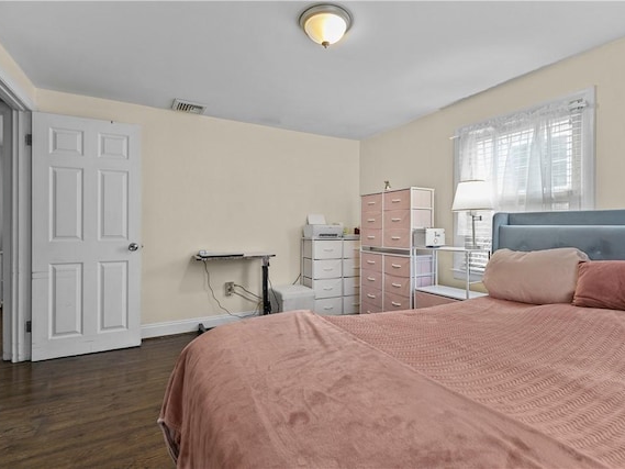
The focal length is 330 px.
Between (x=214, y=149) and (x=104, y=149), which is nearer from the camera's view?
(x=104, y=149)

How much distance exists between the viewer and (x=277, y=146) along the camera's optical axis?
13.7ft

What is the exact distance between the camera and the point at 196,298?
3749mm

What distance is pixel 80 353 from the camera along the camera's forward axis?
3.03 metres

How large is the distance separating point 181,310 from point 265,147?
7.00ft

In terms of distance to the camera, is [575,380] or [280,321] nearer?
[575,380]

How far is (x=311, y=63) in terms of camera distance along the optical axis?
2544mm

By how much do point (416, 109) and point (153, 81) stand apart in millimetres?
2543

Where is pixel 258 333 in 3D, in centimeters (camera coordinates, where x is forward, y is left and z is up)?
(145, 23, -43)

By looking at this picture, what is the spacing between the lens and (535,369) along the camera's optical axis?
114 centimetres

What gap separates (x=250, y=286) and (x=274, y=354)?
288 cm

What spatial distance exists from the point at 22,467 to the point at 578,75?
4099mm

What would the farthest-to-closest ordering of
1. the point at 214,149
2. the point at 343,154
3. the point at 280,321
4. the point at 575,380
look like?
the point at 343,154 > the point at 214,149 > the point at 280,321 > the point at 575,380

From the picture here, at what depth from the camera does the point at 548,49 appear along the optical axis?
227 centimetres

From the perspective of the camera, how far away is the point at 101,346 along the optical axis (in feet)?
10.2

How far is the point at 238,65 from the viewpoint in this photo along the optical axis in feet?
8.50

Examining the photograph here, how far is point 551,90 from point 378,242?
2066 mm

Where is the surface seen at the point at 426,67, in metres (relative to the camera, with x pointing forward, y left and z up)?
(2.57, -0.90, 1.31)

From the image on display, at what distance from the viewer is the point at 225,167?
12.8 feet

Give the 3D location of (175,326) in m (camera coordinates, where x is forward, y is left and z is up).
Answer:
(3.63, 1.49, -1.00)

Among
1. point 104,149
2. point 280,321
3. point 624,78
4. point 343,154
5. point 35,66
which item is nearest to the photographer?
point 280,321

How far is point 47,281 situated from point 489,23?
12.9ft

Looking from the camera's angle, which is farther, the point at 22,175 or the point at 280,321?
the point at 22,175
